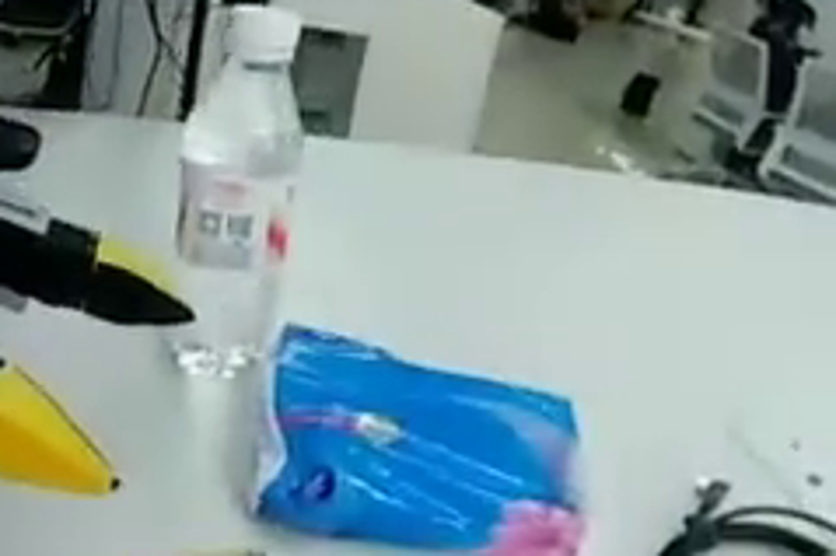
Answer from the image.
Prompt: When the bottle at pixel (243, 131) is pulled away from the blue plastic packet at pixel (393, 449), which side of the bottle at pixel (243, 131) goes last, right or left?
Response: right

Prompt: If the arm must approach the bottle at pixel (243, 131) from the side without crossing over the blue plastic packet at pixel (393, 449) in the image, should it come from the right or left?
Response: left

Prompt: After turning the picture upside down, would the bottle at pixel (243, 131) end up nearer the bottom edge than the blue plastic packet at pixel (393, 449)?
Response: yes

